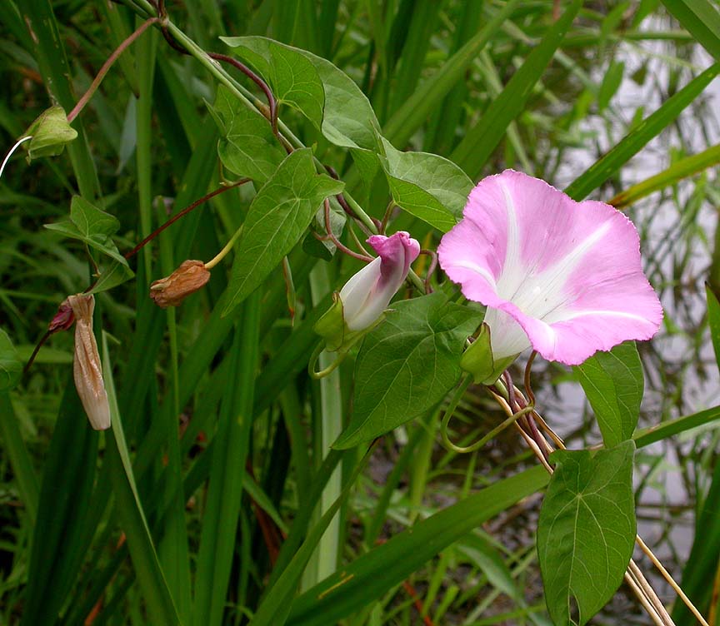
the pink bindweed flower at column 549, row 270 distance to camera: 33.1 cm
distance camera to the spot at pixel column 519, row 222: 32.5 cm
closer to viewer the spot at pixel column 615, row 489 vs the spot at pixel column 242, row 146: the spot at pixel column 615, row 489
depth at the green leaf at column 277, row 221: 33.0 cm
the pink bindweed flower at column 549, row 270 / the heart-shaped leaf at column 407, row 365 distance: 4.5 cm
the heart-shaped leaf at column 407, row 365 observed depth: 32.5 cm
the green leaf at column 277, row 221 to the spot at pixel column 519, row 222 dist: 6.2 cm
